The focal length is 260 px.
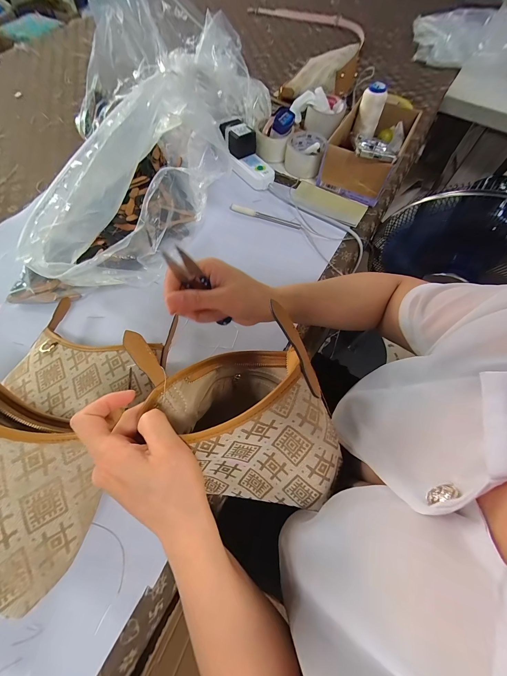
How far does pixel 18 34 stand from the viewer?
55.88 inches

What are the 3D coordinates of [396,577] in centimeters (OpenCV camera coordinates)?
(9.3, 15.5, 16.9)

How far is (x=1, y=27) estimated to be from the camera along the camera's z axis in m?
1.399

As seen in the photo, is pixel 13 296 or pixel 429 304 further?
pixel 13 296

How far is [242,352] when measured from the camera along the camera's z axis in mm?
308

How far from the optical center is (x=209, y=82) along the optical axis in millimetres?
594

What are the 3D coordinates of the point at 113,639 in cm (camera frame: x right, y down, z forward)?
(-14.7, 31.8, 27.5)

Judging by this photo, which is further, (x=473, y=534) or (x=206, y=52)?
(x=206, y=52)

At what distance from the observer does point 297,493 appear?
254mm

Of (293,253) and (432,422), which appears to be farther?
(293,253)

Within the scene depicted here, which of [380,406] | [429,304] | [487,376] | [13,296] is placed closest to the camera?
[487,376]

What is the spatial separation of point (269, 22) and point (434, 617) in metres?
1.533

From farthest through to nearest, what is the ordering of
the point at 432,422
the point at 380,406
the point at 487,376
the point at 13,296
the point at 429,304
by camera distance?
1. the point at 13,296
2. the point at 429,304
3. the point at 380,406
4. the point at 432,422
5. the point at 487,376

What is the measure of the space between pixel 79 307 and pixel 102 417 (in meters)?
0.311

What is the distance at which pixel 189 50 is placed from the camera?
559 mm

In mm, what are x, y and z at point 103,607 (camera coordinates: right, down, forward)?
(-165, 297, 287)

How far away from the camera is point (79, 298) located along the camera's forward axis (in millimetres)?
445

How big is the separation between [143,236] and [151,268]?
5.4 cm

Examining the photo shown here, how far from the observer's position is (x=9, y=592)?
207mm

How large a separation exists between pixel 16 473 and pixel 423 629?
0.304 metres

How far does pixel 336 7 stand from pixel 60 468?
184.8cm

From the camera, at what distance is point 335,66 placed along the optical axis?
25.33 inches

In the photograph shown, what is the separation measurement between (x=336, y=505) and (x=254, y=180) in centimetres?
58.0
